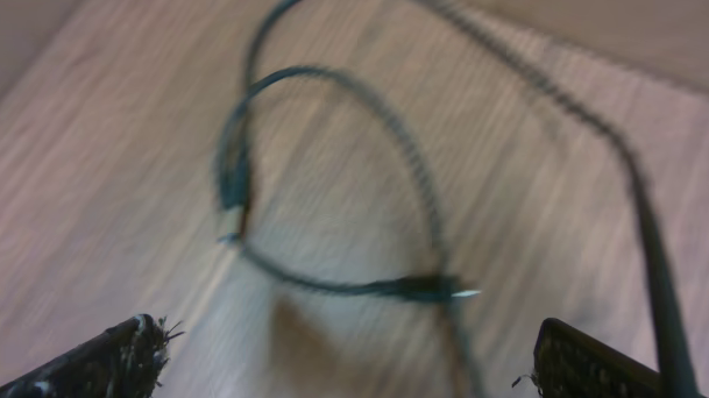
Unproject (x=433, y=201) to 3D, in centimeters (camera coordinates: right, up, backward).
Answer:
(3.7, -0.1, -17.5)

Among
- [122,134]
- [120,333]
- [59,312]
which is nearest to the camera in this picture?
[120,333]

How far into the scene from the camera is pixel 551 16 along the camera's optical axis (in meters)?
0.18

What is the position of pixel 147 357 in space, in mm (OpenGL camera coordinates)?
(-48, -37, -87)

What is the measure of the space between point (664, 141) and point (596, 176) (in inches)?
1.41

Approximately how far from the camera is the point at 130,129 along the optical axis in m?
0.20

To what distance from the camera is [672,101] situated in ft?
0.58

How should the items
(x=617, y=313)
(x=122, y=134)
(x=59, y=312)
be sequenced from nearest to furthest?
(x=617, y=313)
(x=59, y=312)
(x=122, y=134)

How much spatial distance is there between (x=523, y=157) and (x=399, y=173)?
0.06 meters

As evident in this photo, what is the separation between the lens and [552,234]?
16.6 cm

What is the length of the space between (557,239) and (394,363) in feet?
0.29

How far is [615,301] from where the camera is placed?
0.16 metres

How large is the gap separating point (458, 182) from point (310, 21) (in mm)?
120

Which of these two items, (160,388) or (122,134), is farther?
(122,134)

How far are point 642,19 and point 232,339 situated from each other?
9.01 inches

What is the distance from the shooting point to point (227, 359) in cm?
16.6

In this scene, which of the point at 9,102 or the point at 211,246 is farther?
the point at 9,102

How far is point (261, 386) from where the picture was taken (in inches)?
6.37

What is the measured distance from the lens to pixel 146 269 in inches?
7.10

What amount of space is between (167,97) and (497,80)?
0.571 feet

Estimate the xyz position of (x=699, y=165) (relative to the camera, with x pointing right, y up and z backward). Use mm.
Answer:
(155, 15, -168)

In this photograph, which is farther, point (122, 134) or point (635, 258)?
point (122, 134)

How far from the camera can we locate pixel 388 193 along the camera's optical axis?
0.18 metres
